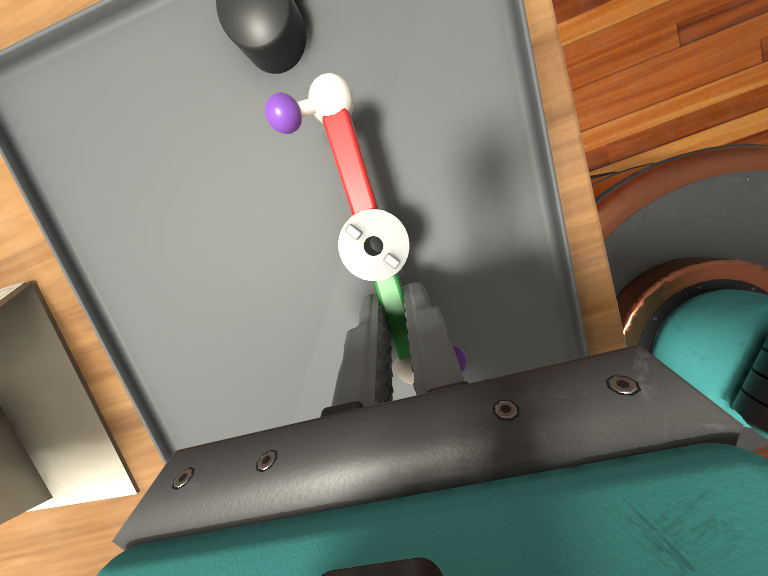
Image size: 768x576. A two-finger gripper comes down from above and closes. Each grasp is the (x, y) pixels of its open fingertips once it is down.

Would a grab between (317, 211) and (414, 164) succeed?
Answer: No

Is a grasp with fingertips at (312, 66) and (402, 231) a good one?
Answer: No

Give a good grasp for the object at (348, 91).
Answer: [[320, 179], [386, 133]]

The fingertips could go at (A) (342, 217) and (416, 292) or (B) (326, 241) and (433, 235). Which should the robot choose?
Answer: B

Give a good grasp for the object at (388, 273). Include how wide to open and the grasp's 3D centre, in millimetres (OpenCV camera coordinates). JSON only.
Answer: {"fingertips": [[323, 230], [435, 255]], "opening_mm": 62, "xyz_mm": [-2, -24, 154]}

